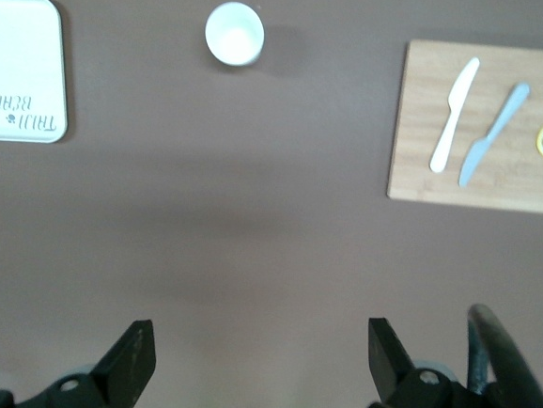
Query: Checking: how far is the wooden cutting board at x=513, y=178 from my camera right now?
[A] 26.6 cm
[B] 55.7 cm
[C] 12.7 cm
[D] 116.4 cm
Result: B
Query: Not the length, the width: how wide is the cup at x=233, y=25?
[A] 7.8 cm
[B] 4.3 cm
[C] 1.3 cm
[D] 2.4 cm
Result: A
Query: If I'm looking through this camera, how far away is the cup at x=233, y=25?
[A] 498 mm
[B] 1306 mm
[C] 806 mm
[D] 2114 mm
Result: A
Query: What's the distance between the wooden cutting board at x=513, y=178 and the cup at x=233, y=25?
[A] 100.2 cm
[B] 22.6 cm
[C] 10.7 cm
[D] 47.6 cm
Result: D
